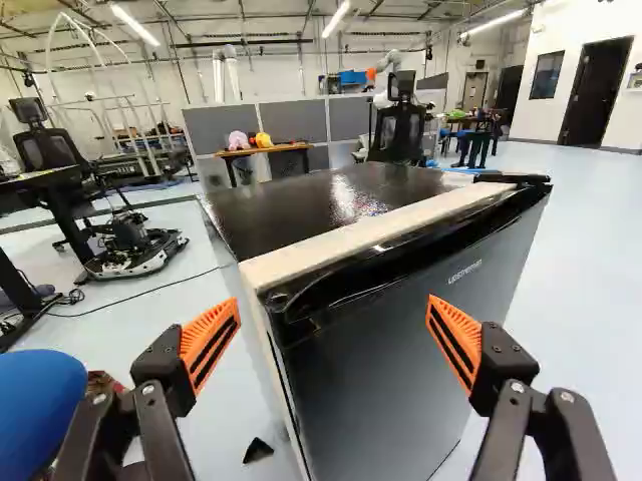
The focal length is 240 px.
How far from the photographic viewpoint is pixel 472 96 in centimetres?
650.1

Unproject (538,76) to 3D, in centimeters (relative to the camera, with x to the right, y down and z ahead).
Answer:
(487.2, -407.0, 544.8)

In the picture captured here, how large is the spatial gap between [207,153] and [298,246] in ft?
10.13

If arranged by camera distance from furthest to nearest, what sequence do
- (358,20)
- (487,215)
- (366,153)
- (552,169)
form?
1. (358,20)
2. (552,169)
3. (366,153)
4. (487,215)

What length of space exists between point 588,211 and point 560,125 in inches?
189.60

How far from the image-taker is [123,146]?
500.1cm

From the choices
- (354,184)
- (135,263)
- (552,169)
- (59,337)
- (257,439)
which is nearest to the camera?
(354,184)

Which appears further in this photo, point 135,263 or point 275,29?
point 275,29

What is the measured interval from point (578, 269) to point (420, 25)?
7.32m

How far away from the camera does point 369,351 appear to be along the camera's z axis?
23.3 cm

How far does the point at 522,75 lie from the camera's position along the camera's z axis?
576.5cm

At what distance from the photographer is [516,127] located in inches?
241.84

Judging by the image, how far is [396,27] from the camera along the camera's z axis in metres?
5.86

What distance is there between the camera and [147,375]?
0.10 meters

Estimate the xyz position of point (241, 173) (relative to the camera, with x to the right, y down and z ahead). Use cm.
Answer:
(-110.2, -93.9, 296.0)

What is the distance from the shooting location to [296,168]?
301.2cm

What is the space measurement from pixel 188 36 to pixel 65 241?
487.3 centimetres

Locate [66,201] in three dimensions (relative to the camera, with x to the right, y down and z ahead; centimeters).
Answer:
(-177.4, -32.3, 156.9)

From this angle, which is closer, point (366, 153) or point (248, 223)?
point (248, 223)

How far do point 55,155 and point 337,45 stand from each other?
6.43m

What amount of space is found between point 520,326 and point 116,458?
1443 mm

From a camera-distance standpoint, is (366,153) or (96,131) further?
(96,131)

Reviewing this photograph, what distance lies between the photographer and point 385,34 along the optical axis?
5913mm
